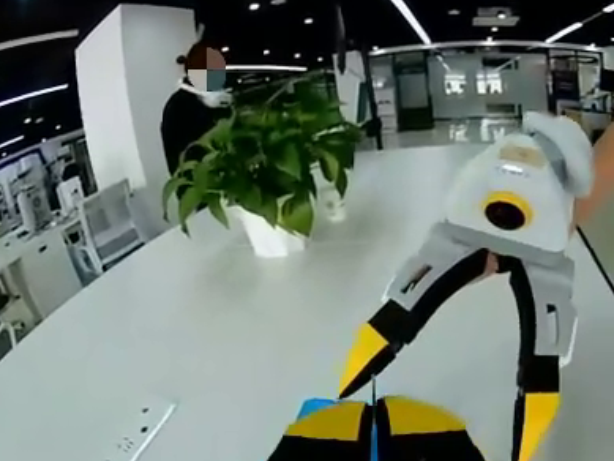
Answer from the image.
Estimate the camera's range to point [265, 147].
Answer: About 55.0 cm from the camera.
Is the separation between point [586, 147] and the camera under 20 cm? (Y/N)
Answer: Y
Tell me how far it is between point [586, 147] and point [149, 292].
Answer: About 75.4 cm, straight-line.
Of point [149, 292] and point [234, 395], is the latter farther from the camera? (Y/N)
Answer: N
